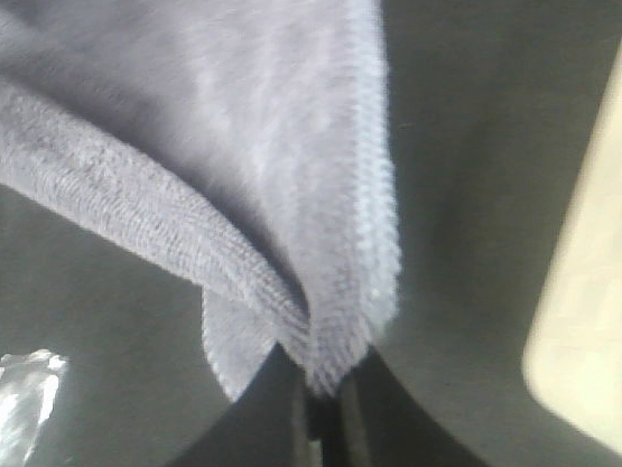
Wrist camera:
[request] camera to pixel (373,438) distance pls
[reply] 7.4 cm
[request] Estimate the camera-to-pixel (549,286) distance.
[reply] 39.5 cm
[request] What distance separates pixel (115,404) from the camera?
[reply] 39.4 cm
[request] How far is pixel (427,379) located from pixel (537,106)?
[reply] 21.9 cm
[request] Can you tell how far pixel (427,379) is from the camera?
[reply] 39.8 cm
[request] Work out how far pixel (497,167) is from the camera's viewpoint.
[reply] 41.8 cm
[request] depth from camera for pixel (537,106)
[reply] 42.3 cm
